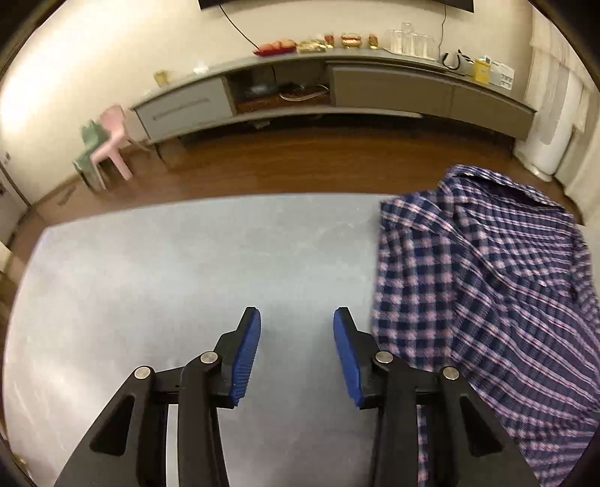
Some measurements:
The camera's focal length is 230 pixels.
Query: Could you check if pixel (303, 134) is closer to the camera than 2 m?
(1) No
(2) Yes
Result: (2)
Query: Compute the depth of pixel (225, 268) in camera coordinates.
(1) 0.18 m
(2) 0.03 m
(3) 0.10 m
(4) 0.05 m
Result: (1)
Query: Measure the straight-line distance from pixel (320, 106) to pixel (362, 82).
(1) 1.48 m
(2) 0.43 m
(3) 0.23 m
(4) 0.80 m
Result: (3)
